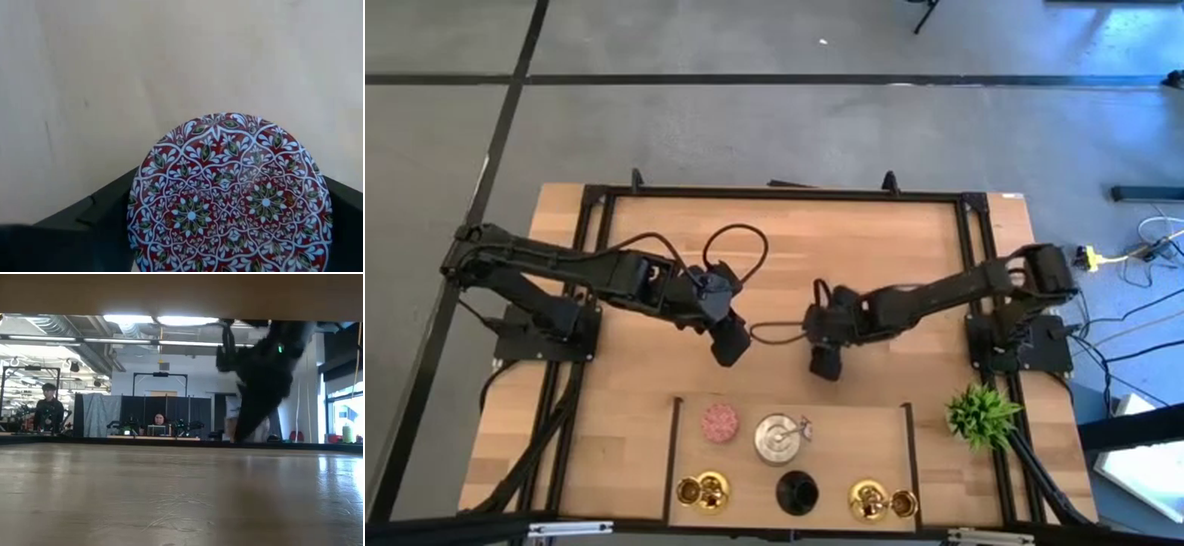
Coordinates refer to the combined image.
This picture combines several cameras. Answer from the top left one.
How far away does the patterned round holder seen at 230,192 sit from the point where this was shot, in centimeters? Answer in JSON. -> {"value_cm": 7.1}
Please tell me whether point 41,15 or point 307,216 is farther from the camera. Answer in JSON. -> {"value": "point 41,15"}
Range to point 207,208, in centimeters? Answer in JSON. -> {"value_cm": 7.1}
Estimate depth: point 355,92. Answer in centimeters. Answer in JSON. -> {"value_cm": 13.2}
30 centimeters: is point 155,73 farther than that from the camera? Answer in JSON. -> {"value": false}
How far is point 330,66 from where the picture was taken, in centimeters? Answer in JSON. -> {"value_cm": 13.4}
Guess how far point 307,137 is from the lens. Answer in centimeters. Answer in JSON. -> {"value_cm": 13.1}
What is the true 3D distance from point 330,66 to the patterned round holder seen at 230,192, in centimeters? Answer in JSON. -> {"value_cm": 11.0}
